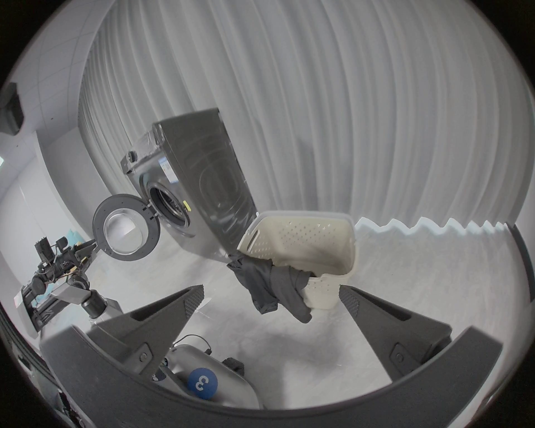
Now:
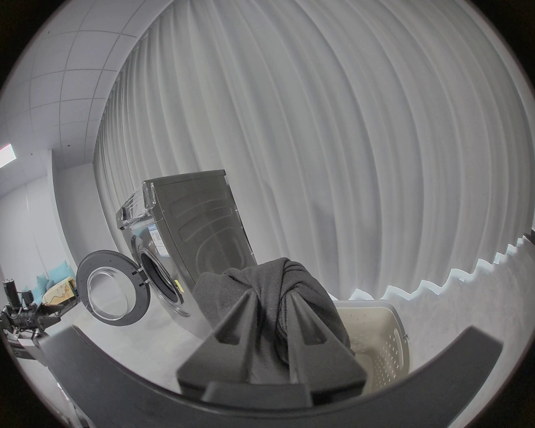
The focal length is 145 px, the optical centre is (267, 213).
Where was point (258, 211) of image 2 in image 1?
[249, 143]
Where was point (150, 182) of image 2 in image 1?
[158, 124]
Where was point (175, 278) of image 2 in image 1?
[184, 200]
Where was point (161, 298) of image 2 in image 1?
[169, 226]
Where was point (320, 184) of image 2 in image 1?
[303, 120]
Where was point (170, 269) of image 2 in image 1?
[178, 194]
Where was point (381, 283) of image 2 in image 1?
[353, 212]
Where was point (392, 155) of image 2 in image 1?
[369, 101]
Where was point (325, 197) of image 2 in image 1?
[306, 131]
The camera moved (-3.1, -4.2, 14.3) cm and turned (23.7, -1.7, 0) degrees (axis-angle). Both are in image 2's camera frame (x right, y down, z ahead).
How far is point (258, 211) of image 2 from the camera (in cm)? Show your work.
Match in image 1: (249, 143)
Lens distortion: small
With the camera's turn undone = (249, 143) rotated by (-23.7, 1.7, 0) degrees = (255, 208)
Parallax in x = 255 − 258 = -3 px, too small to triangulate
Depth by eye ≈ 74.6 cm
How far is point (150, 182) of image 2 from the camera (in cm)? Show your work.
Match in image 1: (158, 124)
Lens distortion: too large to triangulate
Depth by eye ≈ 35.7 cm
